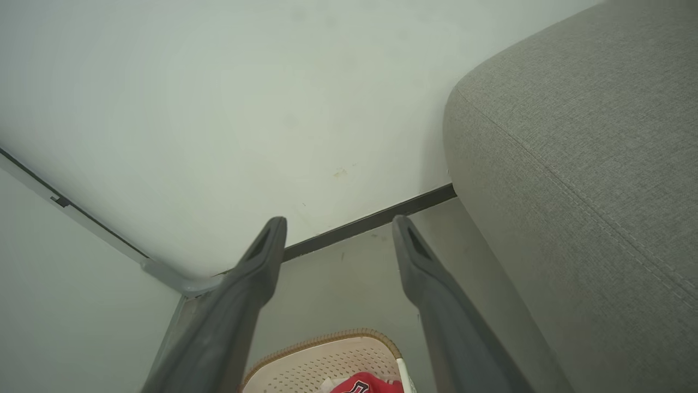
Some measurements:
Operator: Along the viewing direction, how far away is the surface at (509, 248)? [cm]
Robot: about 33.5 centimetres
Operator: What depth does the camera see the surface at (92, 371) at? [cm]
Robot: about 57.2 centimetres
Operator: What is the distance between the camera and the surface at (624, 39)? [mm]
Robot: about 265 millimetres
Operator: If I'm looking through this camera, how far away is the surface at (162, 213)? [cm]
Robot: about 69.9 centimetres
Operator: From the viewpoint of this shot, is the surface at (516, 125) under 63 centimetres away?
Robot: yes
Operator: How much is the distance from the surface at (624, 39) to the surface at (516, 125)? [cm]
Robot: about 14.1 centimetres
